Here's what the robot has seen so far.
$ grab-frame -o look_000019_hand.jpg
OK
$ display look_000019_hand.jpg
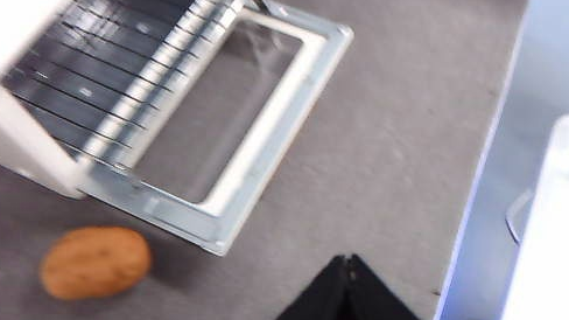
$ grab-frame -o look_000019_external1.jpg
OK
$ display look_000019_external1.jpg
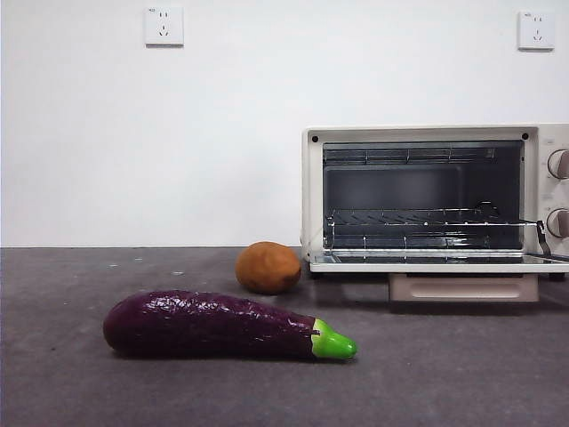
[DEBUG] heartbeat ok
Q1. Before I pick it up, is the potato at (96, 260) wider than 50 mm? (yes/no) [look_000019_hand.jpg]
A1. Yes.

